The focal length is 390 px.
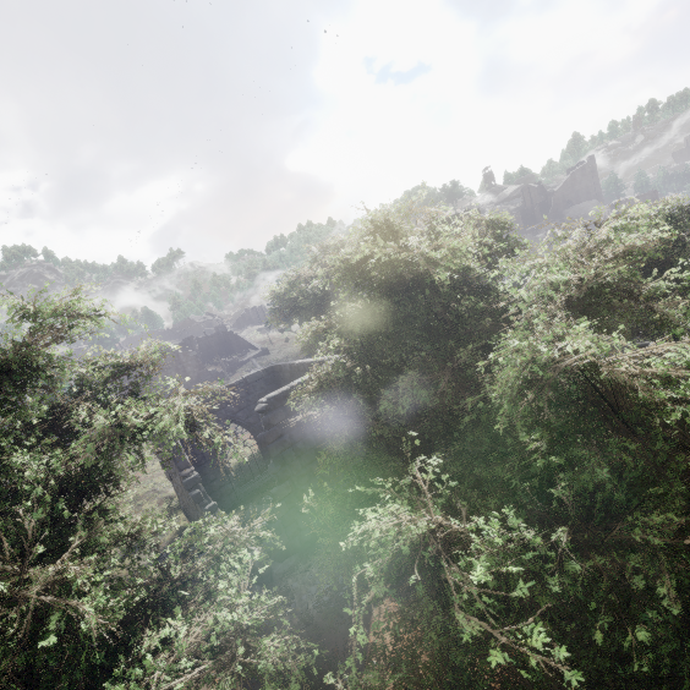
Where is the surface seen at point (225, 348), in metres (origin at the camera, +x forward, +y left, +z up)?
(57.50, 17.58, -0.59)

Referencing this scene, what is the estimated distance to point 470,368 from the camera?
194 inches

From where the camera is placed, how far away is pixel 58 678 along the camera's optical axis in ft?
11.8

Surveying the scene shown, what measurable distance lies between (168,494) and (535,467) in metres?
19.0

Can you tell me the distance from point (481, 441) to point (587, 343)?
8.23 feet

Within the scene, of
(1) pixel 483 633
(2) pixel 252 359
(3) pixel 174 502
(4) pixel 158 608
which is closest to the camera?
(1) pixel 483 633

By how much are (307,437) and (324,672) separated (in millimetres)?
5799

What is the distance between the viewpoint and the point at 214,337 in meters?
56.9

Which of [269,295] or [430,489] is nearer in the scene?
[430,489]

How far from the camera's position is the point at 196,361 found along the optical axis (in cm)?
4525

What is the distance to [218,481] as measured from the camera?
15.6 meters

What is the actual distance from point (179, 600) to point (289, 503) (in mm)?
6854

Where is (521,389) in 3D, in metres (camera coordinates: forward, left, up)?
(2.68, -1.21, -0.31)

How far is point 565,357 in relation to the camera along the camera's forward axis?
279 cm

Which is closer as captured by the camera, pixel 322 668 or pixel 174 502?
pixel 322 668

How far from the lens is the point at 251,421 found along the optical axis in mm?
16828

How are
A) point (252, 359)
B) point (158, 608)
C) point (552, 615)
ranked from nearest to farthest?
point (552, 615) → point (158, 608) → point (252, 359)

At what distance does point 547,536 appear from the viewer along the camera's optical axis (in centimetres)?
258

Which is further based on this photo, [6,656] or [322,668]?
[322,668]

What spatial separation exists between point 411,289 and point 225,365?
4445cm

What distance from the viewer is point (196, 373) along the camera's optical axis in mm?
45036

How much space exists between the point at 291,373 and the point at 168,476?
610 cm

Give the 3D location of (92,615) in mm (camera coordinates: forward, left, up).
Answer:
(3230, 2148, -2306)
